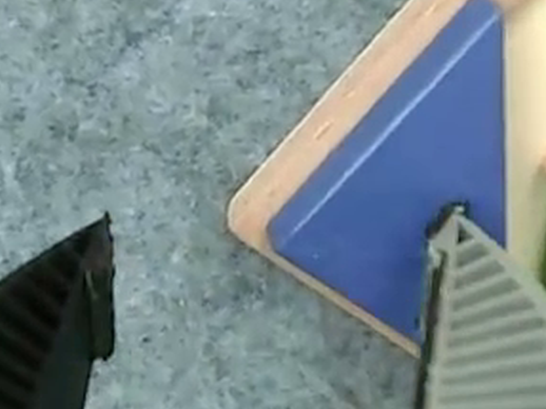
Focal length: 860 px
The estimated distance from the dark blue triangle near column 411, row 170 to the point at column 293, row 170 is 0.7 in.
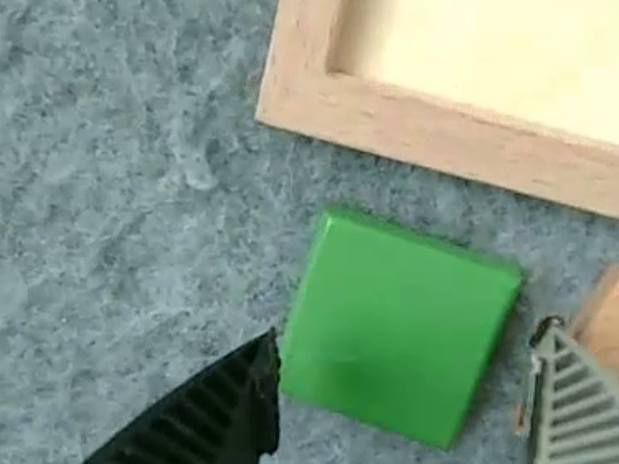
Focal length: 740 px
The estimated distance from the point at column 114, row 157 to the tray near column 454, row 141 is 2.4 in.
